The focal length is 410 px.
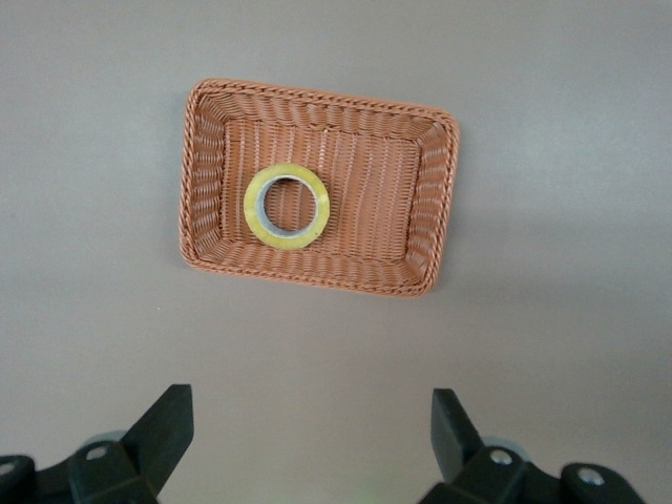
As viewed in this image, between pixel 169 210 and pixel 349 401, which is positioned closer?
pixel 169 210

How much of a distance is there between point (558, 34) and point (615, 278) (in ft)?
1.172

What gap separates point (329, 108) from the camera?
0.517 metres

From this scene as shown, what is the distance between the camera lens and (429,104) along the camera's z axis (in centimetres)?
55.9

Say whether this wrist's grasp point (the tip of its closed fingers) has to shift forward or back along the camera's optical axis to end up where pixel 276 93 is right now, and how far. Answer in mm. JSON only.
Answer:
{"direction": "forward", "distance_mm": 337}

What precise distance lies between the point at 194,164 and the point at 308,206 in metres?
0.161

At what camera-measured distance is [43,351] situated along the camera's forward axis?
0.626 m

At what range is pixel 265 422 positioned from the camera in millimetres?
645

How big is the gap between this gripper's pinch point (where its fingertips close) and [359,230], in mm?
438

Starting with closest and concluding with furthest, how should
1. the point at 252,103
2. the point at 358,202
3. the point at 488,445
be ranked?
the point at 488,445, the point at 252,103, the point at 358,202

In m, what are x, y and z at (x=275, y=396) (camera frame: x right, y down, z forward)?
(-0.100, 0.219, 0.637)

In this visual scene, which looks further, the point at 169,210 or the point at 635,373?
the point at 635,373

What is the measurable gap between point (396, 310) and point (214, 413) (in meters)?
0.331

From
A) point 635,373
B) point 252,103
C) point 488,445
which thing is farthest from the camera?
point 635,373

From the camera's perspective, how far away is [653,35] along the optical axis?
0.542m

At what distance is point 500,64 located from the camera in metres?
0.549

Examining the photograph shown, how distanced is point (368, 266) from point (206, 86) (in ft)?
1.037

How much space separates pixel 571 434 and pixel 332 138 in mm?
594

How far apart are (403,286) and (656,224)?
0.386 meters

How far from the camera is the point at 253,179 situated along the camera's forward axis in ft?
1.724

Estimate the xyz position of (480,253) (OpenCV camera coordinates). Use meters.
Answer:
(0.207, -0.004, 0.595)

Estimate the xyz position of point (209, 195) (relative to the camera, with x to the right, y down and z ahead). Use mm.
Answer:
(-180, -84, 564)

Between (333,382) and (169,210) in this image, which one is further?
(333,382)

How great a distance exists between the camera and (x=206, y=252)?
56.1cm

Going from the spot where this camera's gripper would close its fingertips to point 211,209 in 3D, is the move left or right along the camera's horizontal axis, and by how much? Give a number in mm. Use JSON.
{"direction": "left", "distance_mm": 169}

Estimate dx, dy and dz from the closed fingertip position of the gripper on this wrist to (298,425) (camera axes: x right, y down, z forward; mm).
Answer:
(-54, 207, 481)

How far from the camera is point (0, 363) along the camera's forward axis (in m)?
0.629
